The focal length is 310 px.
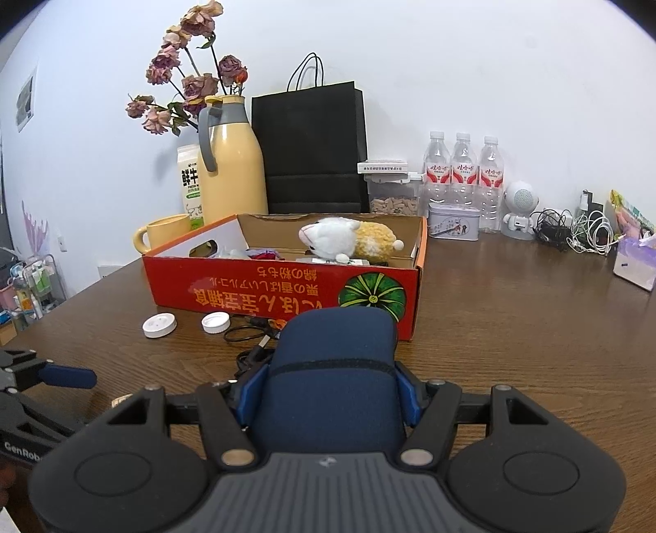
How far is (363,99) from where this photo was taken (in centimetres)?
59.9

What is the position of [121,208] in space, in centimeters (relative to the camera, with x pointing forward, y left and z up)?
(95.5, 80.6, 34.2)

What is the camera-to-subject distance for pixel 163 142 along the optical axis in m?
0.794

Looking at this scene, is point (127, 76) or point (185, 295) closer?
point (185, 295)

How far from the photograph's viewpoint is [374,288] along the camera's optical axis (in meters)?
0.254

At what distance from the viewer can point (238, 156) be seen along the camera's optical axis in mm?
516

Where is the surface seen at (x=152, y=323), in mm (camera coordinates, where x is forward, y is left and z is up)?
(304, 199, -31)

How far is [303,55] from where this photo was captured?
591mm

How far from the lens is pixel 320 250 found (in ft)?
1.084

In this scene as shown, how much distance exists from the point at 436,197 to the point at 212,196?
47.5cm

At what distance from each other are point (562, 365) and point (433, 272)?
23.7cm

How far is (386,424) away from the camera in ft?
0.293

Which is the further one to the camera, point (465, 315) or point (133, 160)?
point (133, 160)

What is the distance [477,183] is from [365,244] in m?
0.399

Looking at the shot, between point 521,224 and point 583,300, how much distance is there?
1.096ft

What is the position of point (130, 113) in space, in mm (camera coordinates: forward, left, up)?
(576, 529, 488)

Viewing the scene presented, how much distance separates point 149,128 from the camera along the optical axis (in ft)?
1.744

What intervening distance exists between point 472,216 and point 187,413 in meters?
0.601

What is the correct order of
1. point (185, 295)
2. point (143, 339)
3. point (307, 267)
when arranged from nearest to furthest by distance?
point (307, 267) < point (143, 339) < point (185, 295)

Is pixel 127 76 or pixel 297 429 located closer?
pixel 297 429

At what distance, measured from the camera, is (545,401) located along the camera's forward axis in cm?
18.1

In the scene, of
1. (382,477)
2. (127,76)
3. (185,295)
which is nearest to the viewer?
(382,477)

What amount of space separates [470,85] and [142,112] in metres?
0.841
